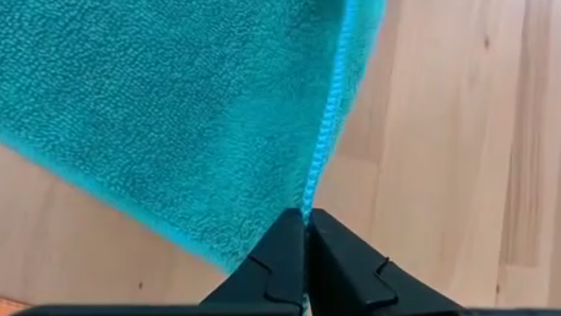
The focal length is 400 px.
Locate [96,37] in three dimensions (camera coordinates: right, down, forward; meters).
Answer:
(-0.071, -0.046, 0.150)

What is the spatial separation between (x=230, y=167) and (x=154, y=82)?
1.81 inches

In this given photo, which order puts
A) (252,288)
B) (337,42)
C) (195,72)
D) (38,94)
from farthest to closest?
1. (337,42)
2. (195,72)
3. (38,94)
4. (252,288)

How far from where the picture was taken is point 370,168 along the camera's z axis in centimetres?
20.1

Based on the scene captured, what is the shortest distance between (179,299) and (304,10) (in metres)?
0.137

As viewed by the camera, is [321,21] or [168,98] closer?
[168,98]

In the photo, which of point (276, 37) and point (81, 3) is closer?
point (81, 3)

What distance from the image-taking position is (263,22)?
0.174 m

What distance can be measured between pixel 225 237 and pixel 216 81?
0.065 meters

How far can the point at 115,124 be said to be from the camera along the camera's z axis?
15.2cm

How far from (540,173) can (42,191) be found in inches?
10.85

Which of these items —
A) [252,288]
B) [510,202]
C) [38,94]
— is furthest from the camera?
[510,202]

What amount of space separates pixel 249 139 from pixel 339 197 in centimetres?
5.5

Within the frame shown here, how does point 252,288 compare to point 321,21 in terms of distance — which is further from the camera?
point 321,21

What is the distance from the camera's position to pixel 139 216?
155 mm

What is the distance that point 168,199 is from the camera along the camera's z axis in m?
0.159

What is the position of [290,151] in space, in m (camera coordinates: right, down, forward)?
(0.004, -0.003, 0.174)

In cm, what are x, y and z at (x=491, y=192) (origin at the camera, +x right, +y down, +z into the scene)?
(12.4, 2.1, 23.5)

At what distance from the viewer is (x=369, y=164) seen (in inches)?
7.90

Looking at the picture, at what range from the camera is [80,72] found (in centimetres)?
14.7

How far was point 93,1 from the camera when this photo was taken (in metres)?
0.149

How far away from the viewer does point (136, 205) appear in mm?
155
